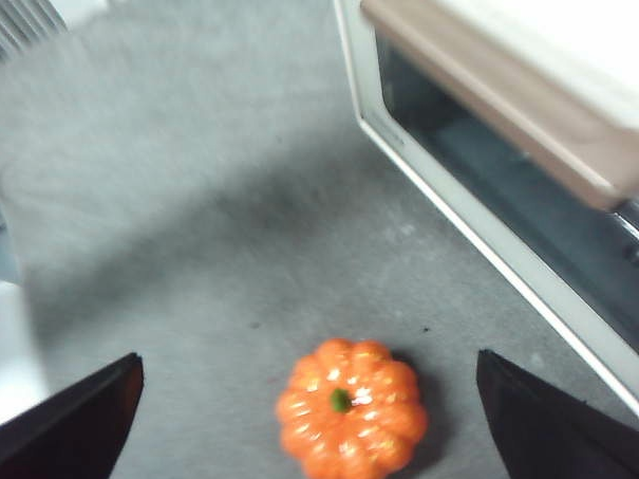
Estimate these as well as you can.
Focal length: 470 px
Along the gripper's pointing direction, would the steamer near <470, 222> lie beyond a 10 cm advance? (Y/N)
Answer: Y
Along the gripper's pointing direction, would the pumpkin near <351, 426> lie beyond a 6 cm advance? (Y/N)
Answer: Y
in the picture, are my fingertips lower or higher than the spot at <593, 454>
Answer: Higher
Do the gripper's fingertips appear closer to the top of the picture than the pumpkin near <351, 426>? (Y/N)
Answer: Y
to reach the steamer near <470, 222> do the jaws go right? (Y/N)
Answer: Y
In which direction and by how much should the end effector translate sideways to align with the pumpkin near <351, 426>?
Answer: Right by 2.2 cm
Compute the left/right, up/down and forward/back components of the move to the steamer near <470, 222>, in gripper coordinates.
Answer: Right by 10.5 cm, down by 2.3 cm, forward by 19.4 cm
